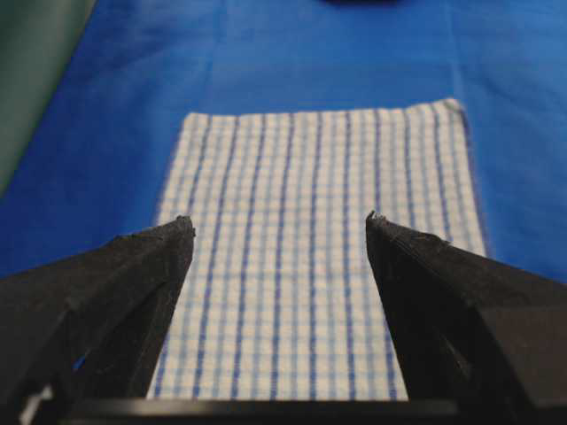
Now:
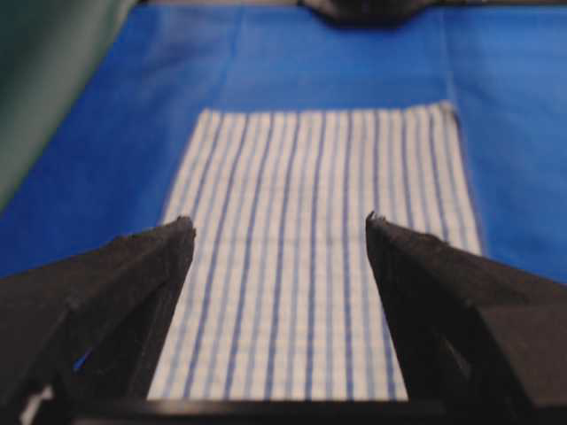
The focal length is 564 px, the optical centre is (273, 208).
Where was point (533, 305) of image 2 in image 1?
on the gripper
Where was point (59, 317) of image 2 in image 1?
on the gripper
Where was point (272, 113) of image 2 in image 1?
[263, 115]
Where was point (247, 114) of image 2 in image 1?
[237, 116]
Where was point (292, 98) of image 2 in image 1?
[285, 95]
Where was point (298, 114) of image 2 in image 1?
[291, 115]
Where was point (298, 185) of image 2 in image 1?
[294, 205]
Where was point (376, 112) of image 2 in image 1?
[376, 111]
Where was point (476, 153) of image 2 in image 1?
[485, 163]
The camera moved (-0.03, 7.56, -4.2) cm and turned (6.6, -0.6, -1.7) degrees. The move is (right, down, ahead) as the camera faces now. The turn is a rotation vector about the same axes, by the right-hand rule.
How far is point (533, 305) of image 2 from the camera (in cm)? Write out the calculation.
In image 1: it moves with the camera, so can't triangulate
Estimated depth ≈ 9.2 cm
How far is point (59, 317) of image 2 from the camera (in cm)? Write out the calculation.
In image 1: it moves with the camera, so can't triangulate
Estimated depth ≈ 9.1 cm
